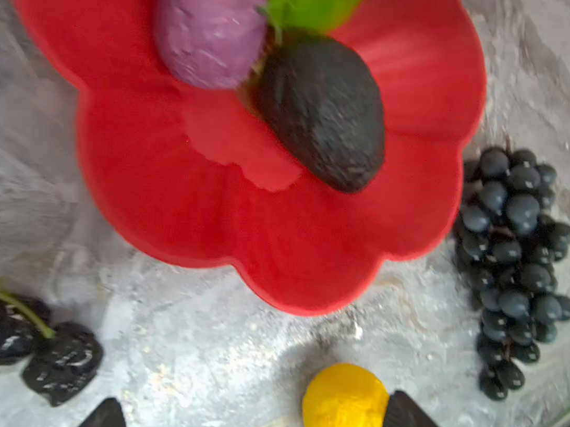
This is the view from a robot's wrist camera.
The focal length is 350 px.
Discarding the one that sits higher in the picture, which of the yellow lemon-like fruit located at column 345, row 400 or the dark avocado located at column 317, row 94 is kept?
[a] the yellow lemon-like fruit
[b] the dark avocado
a
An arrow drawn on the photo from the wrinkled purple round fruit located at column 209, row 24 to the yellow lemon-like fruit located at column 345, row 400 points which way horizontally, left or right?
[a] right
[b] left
a
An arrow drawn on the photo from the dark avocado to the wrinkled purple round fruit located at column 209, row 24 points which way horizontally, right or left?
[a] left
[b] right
a
